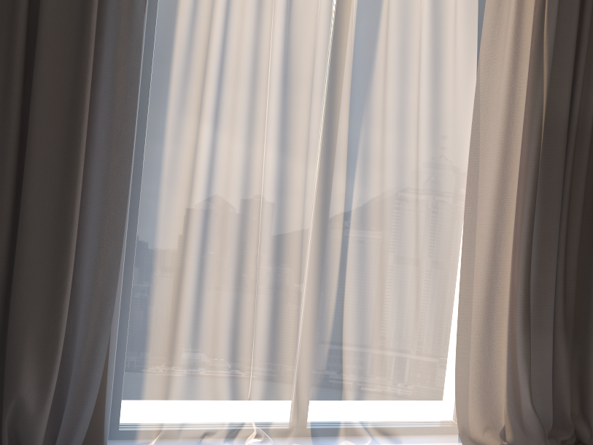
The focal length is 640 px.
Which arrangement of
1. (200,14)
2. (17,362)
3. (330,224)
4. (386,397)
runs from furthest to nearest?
(386,397) > (330,224) > (200,14) > (17,362)

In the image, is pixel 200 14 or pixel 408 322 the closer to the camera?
pixel 200 14

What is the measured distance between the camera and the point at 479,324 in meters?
2.93

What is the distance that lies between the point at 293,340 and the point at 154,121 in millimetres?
1054

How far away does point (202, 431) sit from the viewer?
8.98 feet

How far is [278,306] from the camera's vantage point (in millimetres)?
2714

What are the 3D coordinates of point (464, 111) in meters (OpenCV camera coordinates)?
(0.77, -0.51, 2.88)

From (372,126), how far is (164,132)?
864 mm

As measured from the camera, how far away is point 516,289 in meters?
2.92

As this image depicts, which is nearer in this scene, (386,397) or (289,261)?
(289,261)

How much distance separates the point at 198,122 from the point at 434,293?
51.1 inches

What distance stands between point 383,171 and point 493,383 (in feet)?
3.60

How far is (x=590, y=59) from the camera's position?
2980mm

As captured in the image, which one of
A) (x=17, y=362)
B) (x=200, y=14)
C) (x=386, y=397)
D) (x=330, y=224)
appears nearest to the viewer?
(x=17, y=362)

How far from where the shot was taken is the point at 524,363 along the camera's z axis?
2.82 m

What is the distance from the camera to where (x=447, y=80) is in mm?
2812

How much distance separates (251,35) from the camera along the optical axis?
263cm

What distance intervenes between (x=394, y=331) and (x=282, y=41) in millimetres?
1361

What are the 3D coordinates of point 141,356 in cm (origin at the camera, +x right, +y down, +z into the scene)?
(-61, 53, 261)

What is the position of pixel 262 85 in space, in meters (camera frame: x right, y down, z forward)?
(-0.13, -0.55, 2.60)

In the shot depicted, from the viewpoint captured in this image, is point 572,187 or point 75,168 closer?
point 75,168

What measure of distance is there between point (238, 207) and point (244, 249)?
173 mm

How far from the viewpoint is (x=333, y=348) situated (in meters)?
2.75
